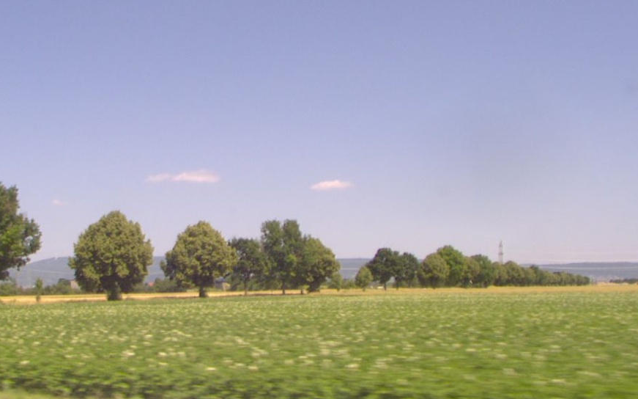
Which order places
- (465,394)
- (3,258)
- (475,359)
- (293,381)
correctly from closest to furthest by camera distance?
(465,394), (293,381), (475,359), (3,258)

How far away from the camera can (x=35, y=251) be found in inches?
2908

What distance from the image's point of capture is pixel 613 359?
44.3ft

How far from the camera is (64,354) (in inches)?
534

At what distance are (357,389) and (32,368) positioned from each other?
619 cm

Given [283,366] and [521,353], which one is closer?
[283,366]

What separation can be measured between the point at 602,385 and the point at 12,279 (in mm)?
72379

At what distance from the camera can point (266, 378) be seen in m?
10.7

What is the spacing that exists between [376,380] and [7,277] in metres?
70.8

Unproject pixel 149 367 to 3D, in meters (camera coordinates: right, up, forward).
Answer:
(-2.80, -2.68, 11.60)

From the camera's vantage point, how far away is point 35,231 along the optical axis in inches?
2888

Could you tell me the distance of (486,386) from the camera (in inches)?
411

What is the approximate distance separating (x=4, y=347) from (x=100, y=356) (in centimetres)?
272

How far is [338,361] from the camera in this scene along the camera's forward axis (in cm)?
1203

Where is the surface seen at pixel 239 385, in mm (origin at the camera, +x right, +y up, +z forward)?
(-1207, -2725, 10829)

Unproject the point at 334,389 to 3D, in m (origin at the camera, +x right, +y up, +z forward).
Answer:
(0.23, -2.68, 10.65)

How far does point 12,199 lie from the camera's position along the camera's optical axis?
71.0 m

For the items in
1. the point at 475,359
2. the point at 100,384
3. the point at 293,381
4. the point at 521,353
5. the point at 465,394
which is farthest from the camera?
the point at 521,353

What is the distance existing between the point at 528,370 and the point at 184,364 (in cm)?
535

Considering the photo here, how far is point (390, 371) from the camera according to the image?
1100 cm

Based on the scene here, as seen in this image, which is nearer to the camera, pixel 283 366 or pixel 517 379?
pixel 517 379

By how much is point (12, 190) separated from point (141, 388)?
218 feet

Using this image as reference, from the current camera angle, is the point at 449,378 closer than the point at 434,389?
No
